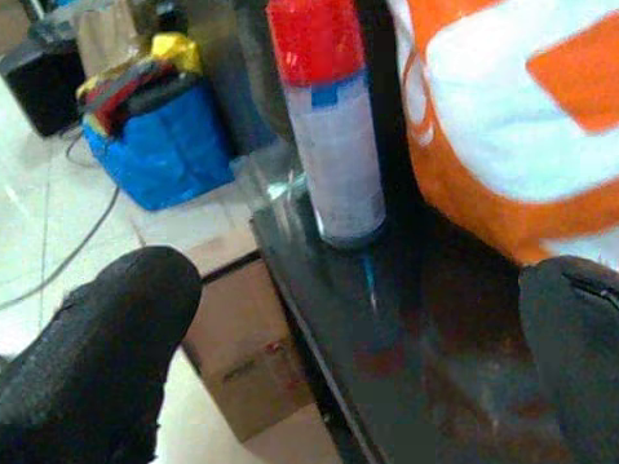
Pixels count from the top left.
Prompt: The spot at (442,390) from the spot at (318,89), distance (inches)? A rough figure will do. Reply in plain English.
Response: Roughly 8 inches in a straight line.

Prompt: Depth of the spray can from the viewer (inches)? A rough figure will do. Reply in plain English. If something is missing from the image, reply None.
Response: Looks like 14 inches.

